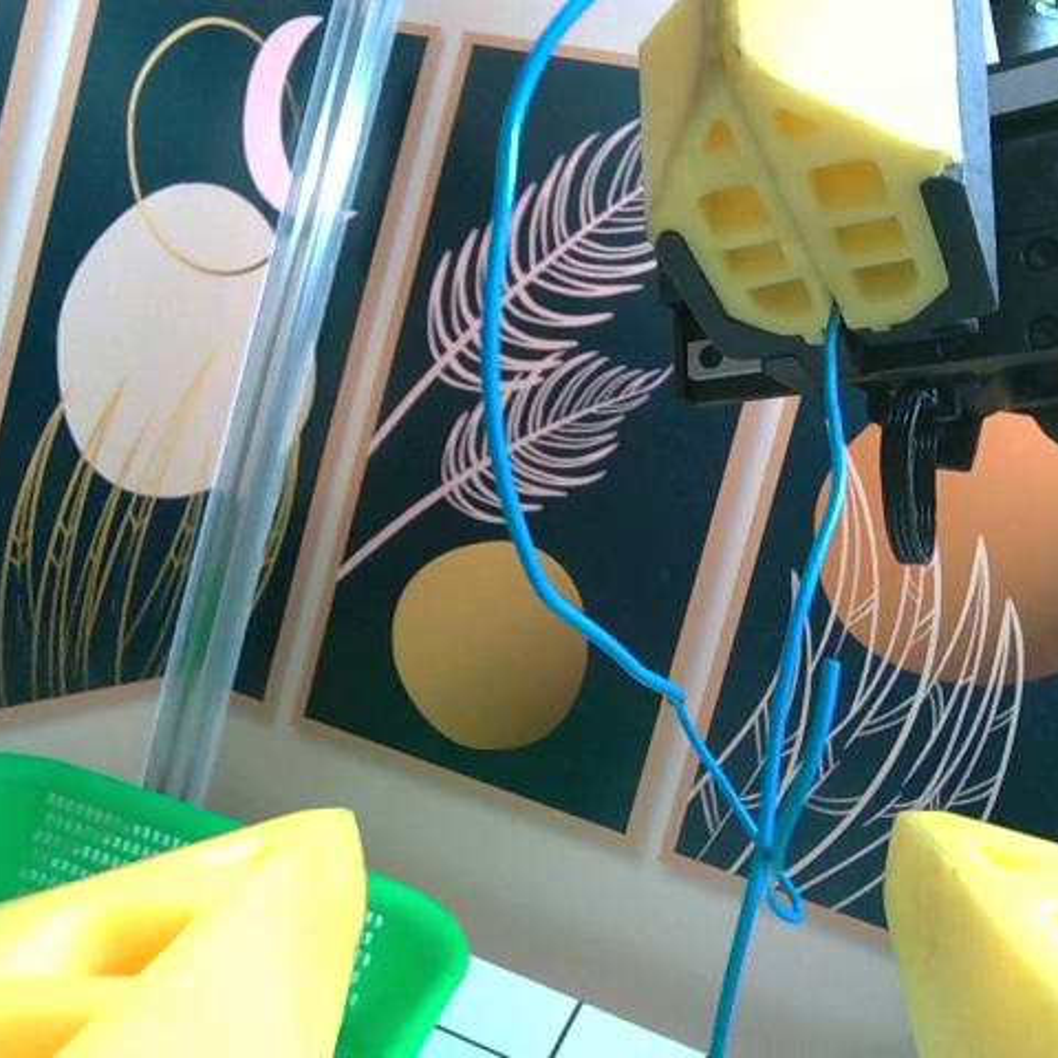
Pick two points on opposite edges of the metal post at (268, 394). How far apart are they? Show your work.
Actual size ≈ 4.8 cm
Endpoints: (239, 388), (295, 401)
Size in pixels = √((295 - 239)² + (401 - 388)²) = 57 px
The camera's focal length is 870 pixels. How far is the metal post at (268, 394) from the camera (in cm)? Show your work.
Depth = focal length · actual size / size in pixels = 870 · 4.8 / 57 = 73.3 cm
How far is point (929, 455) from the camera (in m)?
0.266
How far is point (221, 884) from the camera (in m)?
0.074
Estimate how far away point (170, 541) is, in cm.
73.3
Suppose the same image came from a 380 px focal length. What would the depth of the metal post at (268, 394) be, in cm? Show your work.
Depth = focal length · actual size / size in pixels = 380 · 4.8 / 57 = 32.0 cm
